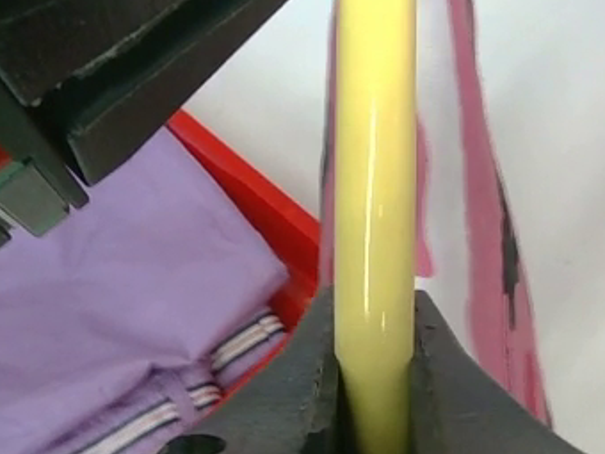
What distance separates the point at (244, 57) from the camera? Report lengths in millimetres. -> Around 679 mm
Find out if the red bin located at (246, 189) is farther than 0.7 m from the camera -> No
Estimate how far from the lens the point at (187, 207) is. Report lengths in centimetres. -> Around 54 cm
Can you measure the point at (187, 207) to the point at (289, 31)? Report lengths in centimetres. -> Around 24 cm
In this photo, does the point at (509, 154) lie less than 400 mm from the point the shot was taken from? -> No
